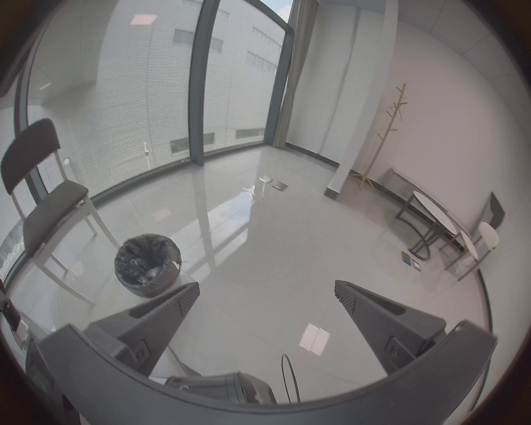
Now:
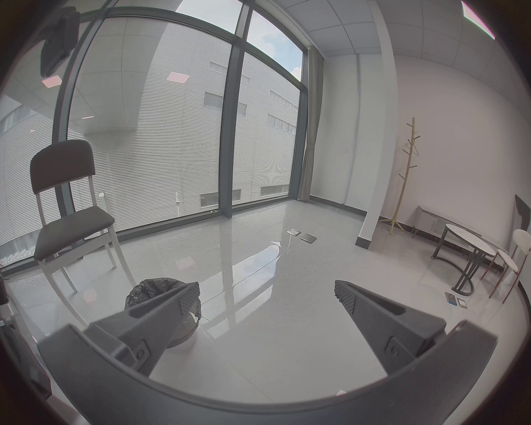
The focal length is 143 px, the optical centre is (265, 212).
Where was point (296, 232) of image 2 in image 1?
[268, 179]
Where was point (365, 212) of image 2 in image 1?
[338, 164]
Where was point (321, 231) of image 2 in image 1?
[293, 179]
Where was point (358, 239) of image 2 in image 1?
[327, 190]
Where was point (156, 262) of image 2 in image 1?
[133, 218]
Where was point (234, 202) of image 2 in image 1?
[206, 149]
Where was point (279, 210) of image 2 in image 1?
[253, 156]
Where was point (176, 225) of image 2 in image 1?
[148, 177]
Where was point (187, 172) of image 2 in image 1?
[155, 119]
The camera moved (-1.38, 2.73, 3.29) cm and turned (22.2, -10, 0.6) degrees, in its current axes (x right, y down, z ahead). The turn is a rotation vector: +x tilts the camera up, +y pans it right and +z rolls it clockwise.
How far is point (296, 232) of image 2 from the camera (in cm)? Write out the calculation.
Match in image 1: (268, 179)
Lens distortion: small
Corrected for the turn = (268, 179) rotated by (-22.2, 10, -0.6) degrees = (293, 235)
Parallax in x = 293 - 296 = -3 px, too small to triangulate
Depth ~ 143.3 cm
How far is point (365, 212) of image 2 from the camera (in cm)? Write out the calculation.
Match in image 1: (338, 164)
Lens distortion: too large to triangulate
Depth ~ 214.5 cm
